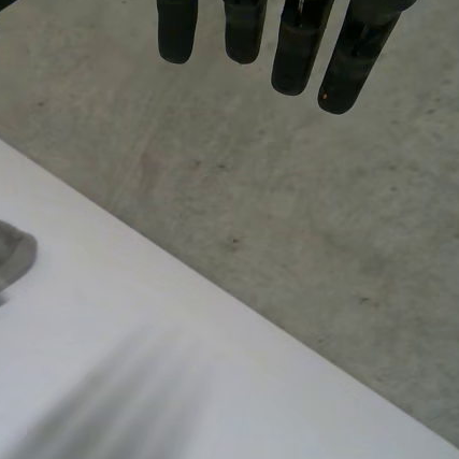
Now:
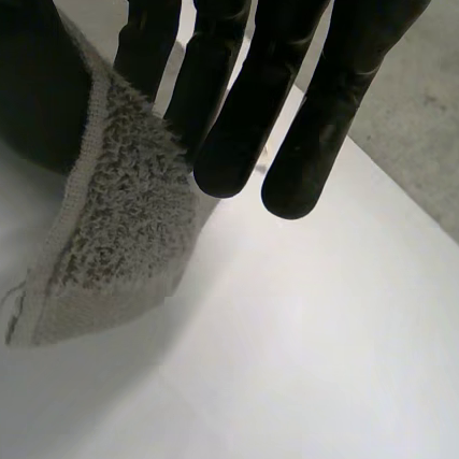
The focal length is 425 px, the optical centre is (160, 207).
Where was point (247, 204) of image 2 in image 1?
out of view
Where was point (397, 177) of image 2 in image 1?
[358, 375]
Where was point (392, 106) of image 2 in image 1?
[332, 310]
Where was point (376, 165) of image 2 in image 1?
[335, 366]
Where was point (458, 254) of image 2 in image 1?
[444, 450]
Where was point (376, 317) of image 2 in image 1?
out of view
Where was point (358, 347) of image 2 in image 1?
out of view
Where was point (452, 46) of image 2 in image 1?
[365, 254]
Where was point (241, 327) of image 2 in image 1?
out of view
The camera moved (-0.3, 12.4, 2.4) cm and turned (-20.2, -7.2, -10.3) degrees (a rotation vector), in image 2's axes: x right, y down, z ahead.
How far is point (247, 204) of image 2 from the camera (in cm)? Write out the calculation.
Match in image 1: out of view, so can't triangulate
Depth: about 32.8 cm
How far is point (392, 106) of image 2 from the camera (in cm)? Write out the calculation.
Match in image 1: (332, 310)
Lens distortion: small
Without the rotation = (332, 310) rotated by (20.2, 7.2, 10.3) degrees = (382, 195)
Parallax in y = 195 - 106 = 89 px
Pixels from centre = 195 - 207 = -12 px
Depth = (focal length * move down - pixels from centre * move ahead) / parallax = (425 * 12.4 - (-12) * 2.4) / 89 = (5270 - (-28.8)) / 89 = 5298.8 / 89 = 59.5 cm
